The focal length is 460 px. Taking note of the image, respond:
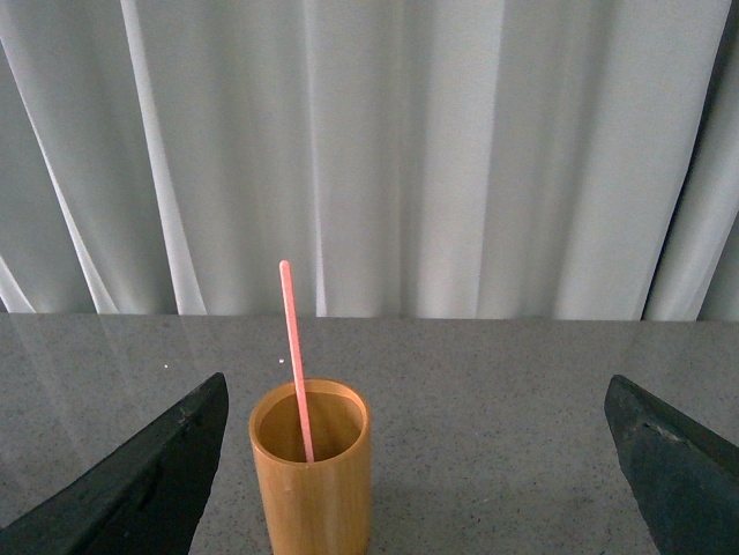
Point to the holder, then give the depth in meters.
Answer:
(313, 471), 0.278 meters

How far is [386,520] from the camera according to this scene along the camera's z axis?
1.252 feet

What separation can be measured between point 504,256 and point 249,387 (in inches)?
13.93

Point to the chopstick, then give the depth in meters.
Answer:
(296, 352), 0.328 meters

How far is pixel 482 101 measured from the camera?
0.49 m

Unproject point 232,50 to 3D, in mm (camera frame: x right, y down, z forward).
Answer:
(-151, -256, 501)

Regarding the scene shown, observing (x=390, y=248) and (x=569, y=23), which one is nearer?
(x=569, y=23)

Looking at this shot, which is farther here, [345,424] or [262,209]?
[262,209]

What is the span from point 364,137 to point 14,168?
448 millimetres

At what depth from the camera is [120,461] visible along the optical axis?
72mm

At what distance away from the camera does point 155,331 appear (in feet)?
2.06

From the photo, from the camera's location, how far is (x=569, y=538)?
0.37 m

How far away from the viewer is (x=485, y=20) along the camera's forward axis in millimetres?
455

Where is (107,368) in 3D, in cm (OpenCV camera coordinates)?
(-32.2, 10.4, 56.0)

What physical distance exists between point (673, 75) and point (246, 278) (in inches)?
21.98

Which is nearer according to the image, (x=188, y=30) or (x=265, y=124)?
(x=188, y=30)

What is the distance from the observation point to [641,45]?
0.47 meters

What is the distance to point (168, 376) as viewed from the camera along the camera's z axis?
0.55 m

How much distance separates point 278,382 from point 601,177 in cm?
45.0
